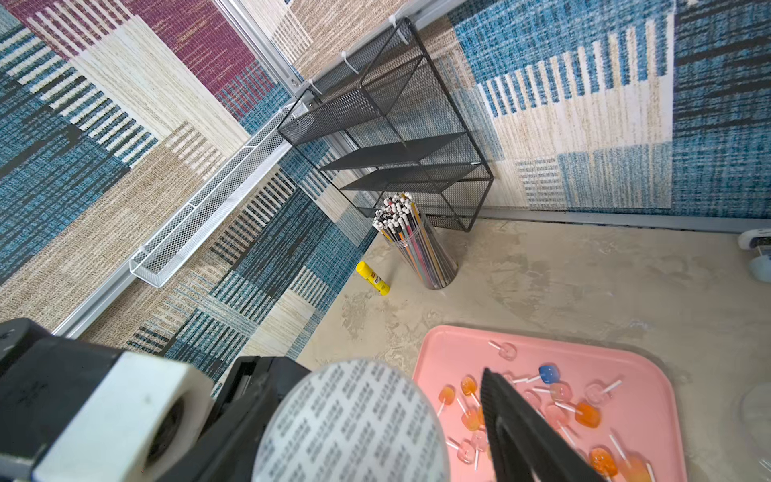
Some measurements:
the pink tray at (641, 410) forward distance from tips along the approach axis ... 12.2cm.
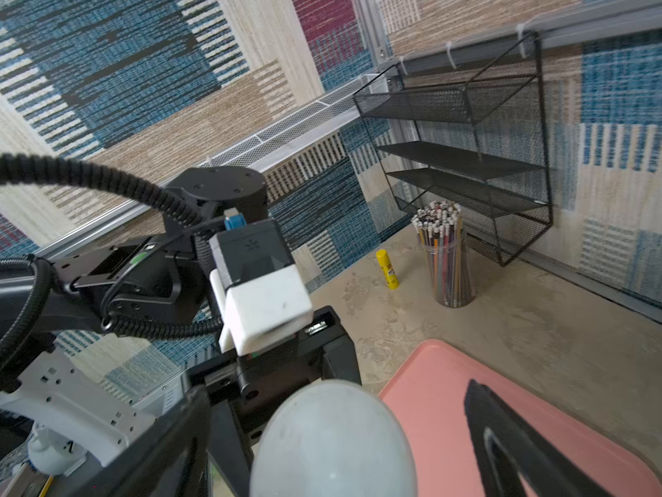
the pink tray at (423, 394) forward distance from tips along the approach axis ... 24.5cm.
